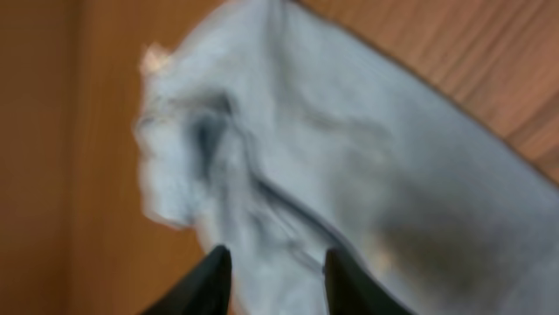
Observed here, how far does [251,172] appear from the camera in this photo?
0.529 ft

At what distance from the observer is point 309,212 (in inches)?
5.88

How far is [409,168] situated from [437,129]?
19 mm

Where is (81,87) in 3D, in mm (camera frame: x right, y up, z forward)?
(-237, 83, 341)

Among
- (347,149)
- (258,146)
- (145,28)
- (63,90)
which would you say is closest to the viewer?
(347,149)

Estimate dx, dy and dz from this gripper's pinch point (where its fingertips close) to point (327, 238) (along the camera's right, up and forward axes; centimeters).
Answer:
(2.6, -0.7, 4.9)

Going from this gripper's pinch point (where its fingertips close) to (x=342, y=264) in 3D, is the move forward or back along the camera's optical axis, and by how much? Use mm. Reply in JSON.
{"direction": "back", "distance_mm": 20}

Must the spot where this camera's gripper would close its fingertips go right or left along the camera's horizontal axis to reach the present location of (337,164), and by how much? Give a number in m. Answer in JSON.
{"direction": "right", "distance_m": 0.029}

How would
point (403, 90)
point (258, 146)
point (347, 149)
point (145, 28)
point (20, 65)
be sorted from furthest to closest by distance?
point (20, 65) > point (145, 28) > point (258, 146) > point (347, 149) > point (403, 90)

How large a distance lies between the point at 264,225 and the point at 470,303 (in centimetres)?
10.0

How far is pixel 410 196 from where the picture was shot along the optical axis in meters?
0.119

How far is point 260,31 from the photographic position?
0.445 feet

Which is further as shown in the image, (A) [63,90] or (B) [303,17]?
(A) [63,90]

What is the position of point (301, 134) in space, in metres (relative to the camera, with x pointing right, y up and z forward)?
(0.012, 0.011, 0.141)

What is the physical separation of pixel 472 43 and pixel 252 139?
105 mm

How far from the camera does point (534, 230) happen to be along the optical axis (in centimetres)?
9.5

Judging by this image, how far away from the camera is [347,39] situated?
12.0cm

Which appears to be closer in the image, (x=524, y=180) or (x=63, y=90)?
(x=524, y=180)

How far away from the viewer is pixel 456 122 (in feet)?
0.335

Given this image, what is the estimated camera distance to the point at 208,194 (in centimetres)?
16.9

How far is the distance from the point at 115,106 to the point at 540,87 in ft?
1.051

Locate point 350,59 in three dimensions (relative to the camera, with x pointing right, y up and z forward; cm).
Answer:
(3.1, 4.0, 11.8)

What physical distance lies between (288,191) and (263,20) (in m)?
0.086

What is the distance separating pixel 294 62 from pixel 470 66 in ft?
0.226

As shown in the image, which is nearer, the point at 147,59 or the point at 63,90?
the point at 147,59

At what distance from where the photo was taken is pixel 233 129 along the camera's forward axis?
0.160 m

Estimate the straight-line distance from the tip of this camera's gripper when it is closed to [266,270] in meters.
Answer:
0.086
